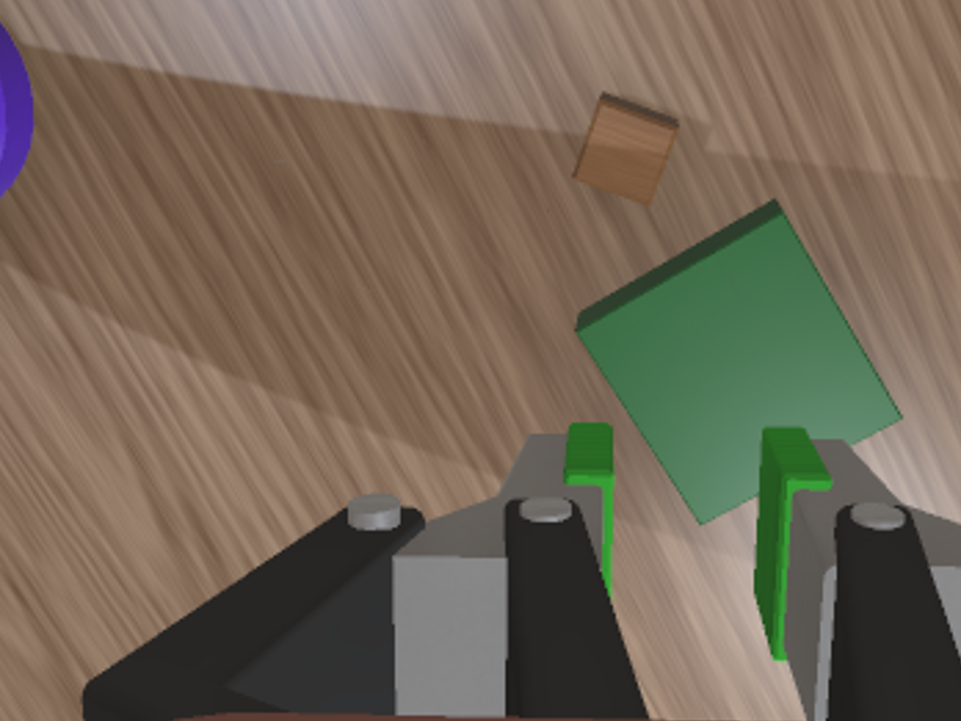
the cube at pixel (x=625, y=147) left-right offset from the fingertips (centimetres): left 0.3
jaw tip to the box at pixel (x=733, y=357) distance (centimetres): 24.5
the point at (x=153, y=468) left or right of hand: left
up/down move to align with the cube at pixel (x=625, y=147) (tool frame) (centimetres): up 2.3
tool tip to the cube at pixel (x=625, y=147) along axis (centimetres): 23.2
